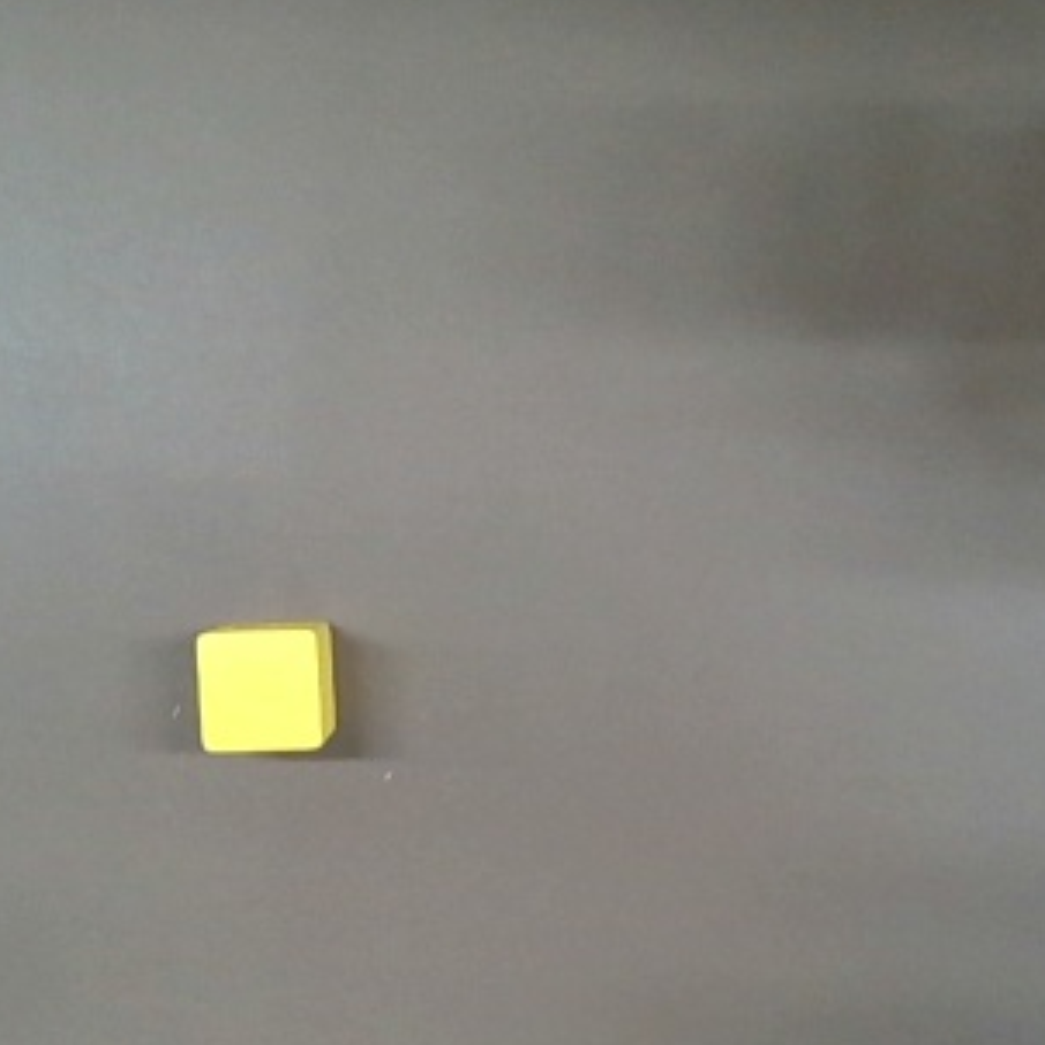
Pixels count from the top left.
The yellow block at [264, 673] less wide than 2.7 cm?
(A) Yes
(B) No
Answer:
B
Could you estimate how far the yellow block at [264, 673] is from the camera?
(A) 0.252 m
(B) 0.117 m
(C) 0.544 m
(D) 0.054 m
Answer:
C
